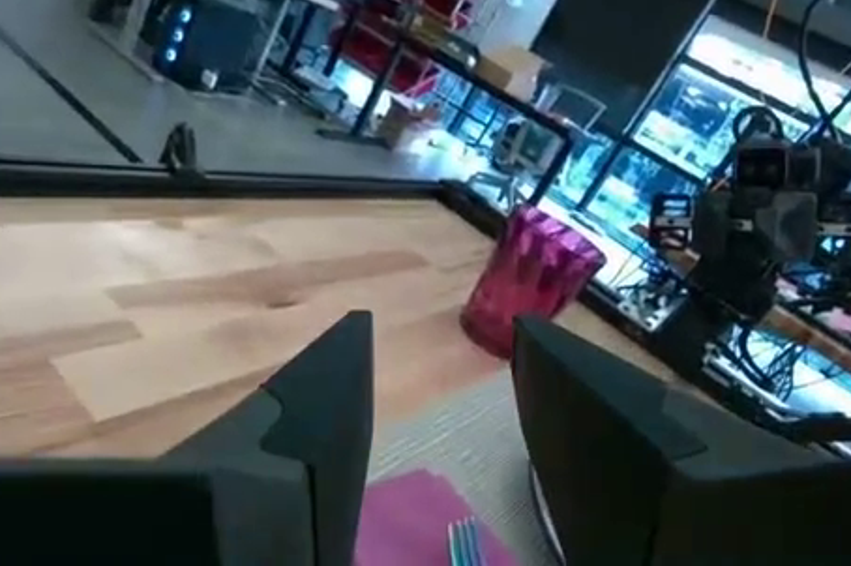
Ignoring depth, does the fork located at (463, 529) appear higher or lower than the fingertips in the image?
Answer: lower
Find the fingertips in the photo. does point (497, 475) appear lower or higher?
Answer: lower
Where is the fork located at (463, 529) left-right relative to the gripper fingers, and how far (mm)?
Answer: 24 millimetres to the right
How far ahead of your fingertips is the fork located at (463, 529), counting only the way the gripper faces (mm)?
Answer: 149 millimetres
